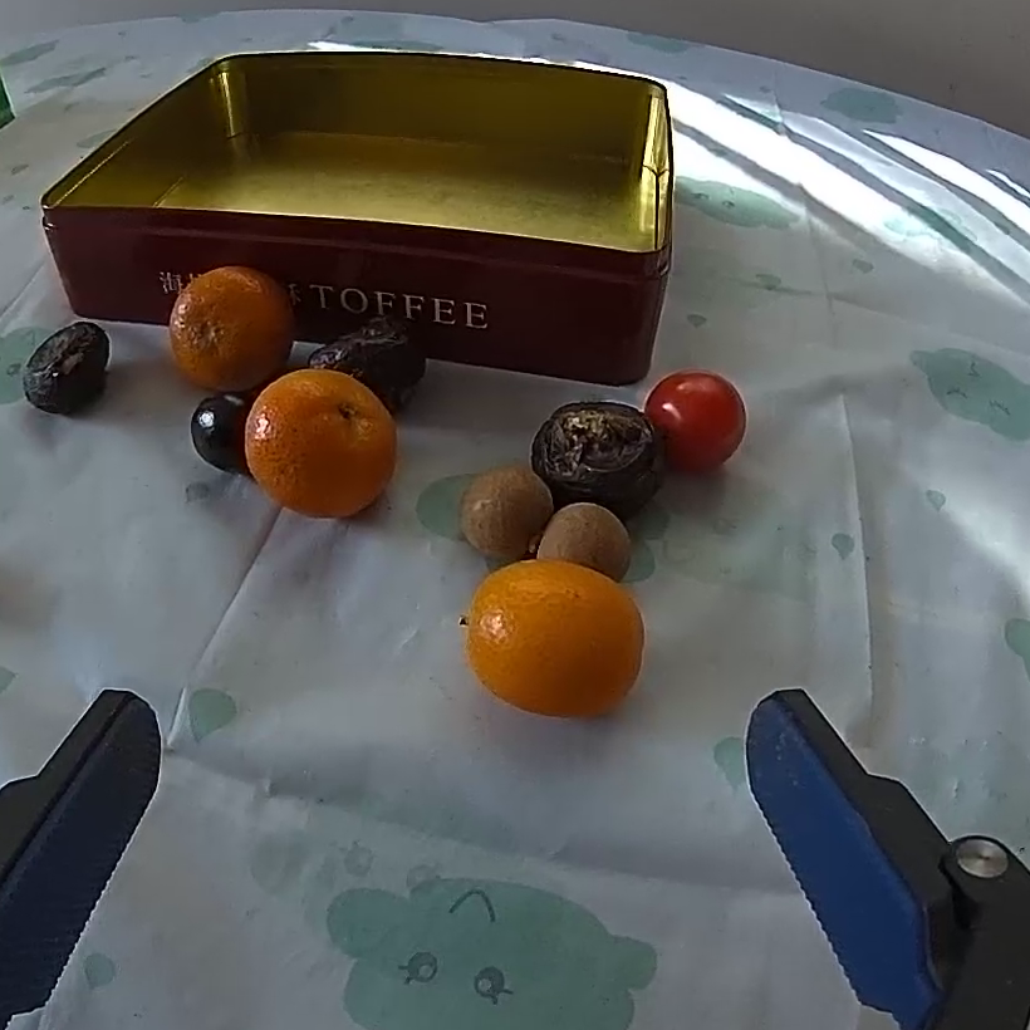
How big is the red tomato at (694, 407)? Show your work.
Physical size ≈ 3.0 cm
Edges: (676, 372), (723, 465)
Size in pixels = sqrt((723 - 676)^2 + (465 - 372)^2) = 104 px
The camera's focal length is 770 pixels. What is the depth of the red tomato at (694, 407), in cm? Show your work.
Distance from the camera = focal length * physical size / size in pixels = 770 * 3.0 / 104 = 22.2 cm
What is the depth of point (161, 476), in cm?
22.7
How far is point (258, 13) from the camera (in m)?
0.57
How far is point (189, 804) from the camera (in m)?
0.16
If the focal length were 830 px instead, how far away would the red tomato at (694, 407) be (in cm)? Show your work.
Distance from the camera = focal length * physical size / size in pixels = 830 * 3.0 / 104 = 23.9 cm
